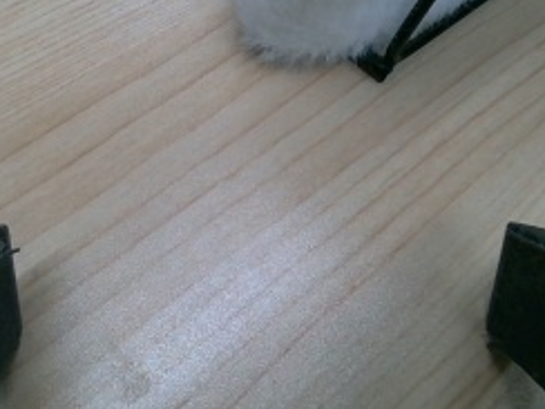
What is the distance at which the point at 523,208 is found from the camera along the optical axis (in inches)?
4.58

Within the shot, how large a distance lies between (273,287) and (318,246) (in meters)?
0.013

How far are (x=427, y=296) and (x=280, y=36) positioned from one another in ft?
0.228

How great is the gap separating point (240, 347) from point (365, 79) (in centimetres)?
7.5

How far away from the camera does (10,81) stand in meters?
0.116

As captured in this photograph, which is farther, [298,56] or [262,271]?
[298,56]

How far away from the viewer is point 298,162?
115 millimetres

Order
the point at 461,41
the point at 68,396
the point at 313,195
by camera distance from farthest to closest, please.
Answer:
1. the point at 461,41
2. the point at 313,195
3. the point at 68,396

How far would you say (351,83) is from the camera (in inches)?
5.03

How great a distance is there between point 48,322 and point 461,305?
0.274 ft

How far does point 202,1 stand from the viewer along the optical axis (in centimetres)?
13.6

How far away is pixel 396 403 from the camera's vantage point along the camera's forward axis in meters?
0.093

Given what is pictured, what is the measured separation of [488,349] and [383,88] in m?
0.065

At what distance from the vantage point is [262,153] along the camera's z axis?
115mm

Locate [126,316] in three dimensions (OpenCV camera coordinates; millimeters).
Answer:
(-29, 22, 94)

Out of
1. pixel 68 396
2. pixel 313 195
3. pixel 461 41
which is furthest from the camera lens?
pixel 461 41

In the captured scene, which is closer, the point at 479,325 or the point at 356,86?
the point at 479,325

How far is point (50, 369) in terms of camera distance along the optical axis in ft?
0.286

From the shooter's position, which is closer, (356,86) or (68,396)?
(68,396)

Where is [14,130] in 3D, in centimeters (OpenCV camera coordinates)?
(-6.3, -1.8, 11.0)

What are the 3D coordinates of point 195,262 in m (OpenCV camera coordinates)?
(-0.016, 0.012, 0.101)

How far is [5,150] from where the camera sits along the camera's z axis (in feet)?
0.351

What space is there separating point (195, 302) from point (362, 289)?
0.034 meters
